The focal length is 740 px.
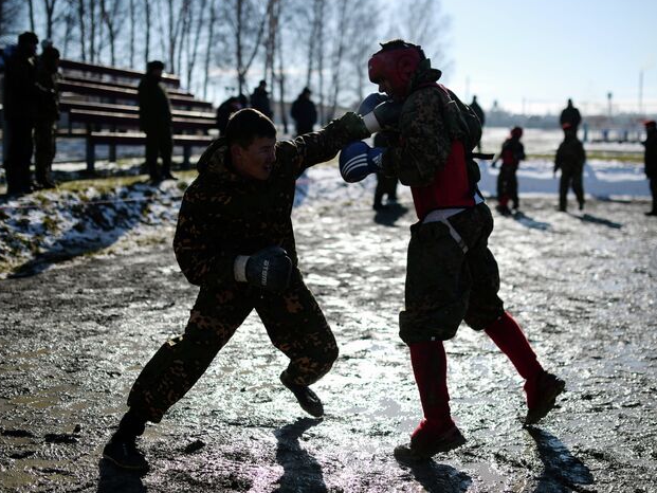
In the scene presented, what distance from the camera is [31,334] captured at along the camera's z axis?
16.6 ft

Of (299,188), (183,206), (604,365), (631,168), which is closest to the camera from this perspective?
(183,206)

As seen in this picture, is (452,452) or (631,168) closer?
(452,452)

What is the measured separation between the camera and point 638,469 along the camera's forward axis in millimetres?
3165

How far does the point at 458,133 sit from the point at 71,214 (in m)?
7.12

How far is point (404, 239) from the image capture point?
34.2 feet

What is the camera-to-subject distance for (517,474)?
3.13 metres

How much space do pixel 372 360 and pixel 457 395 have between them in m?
0.77

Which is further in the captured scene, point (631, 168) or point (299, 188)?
point (631, 168)

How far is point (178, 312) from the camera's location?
593 centimetres

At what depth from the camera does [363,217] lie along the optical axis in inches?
505

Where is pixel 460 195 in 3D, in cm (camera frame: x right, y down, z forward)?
(60, -23, 335)

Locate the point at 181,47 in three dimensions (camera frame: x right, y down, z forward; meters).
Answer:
(-7.69, -10.42, 38.56)

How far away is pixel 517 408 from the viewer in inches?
155

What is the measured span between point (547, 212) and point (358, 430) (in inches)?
466

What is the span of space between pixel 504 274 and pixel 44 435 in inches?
225

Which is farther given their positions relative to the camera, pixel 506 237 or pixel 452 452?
pixel 506 237

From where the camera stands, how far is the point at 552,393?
3573 mm

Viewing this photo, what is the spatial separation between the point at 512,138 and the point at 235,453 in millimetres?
12273

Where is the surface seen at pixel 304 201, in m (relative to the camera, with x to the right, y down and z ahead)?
(-0.47, -0.87, 14.24)

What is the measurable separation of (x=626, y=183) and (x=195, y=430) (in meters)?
18.6

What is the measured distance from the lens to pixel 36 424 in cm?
349

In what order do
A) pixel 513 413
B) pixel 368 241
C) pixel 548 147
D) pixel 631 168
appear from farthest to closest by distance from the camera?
pixel 548 147 → pixel 631 168 → pixel 368 241 → pixel 513 413
